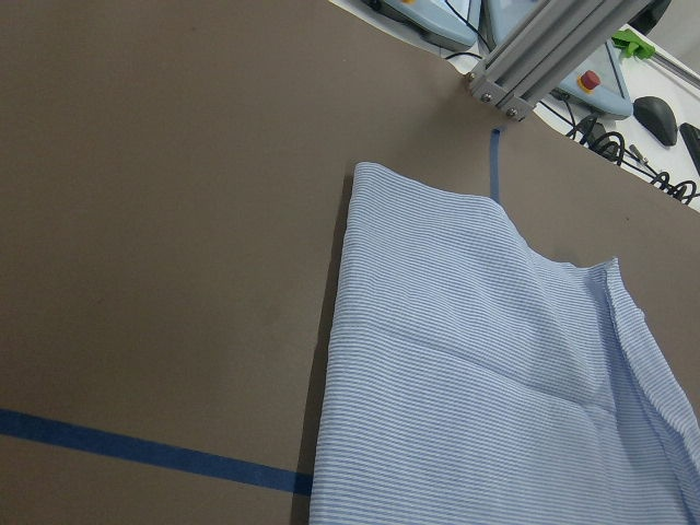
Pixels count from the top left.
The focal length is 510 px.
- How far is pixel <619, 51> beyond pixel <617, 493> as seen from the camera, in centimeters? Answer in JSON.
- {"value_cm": 69.9}
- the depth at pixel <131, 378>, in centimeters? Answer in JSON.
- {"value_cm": 24.6}
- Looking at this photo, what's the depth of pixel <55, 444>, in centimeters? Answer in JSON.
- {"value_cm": 22.0}
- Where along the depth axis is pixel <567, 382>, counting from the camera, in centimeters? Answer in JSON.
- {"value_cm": 37.2}
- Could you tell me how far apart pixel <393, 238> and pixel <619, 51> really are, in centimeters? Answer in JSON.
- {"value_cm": 96.8}
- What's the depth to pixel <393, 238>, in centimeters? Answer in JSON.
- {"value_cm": 36.4}
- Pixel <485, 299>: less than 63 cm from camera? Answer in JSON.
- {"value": true}
